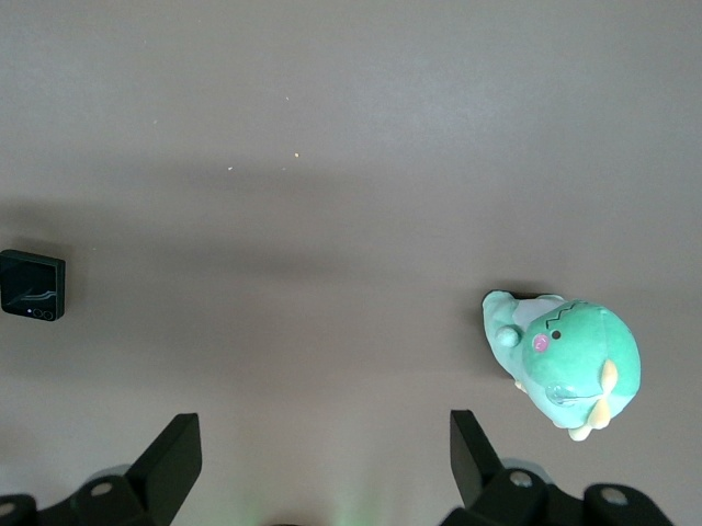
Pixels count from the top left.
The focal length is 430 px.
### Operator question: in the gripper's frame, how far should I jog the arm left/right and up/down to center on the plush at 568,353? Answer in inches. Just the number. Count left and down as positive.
(-8.2, 1.8)

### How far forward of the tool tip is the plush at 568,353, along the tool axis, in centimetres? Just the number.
21.3

